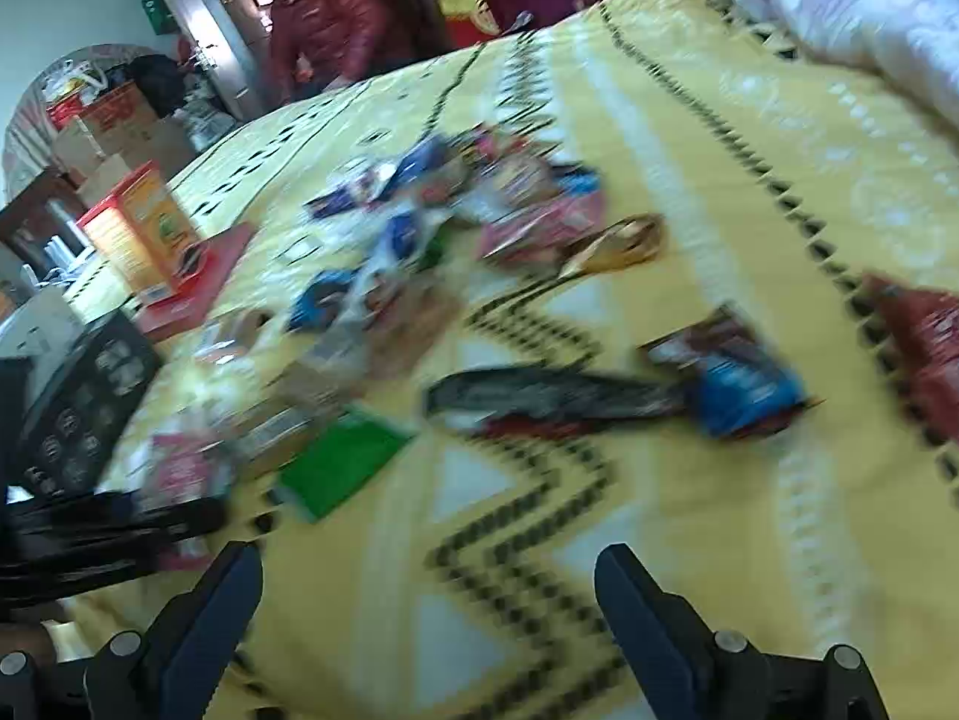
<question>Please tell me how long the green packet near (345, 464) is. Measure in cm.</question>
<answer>6 centimetres.</answer>
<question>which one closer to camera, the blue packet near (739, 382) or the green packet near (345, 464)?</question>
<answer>The blue packet.</answer>
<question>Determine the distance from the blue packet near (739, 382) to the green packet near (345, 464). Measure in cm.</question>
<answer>18 centimetres.</answer>
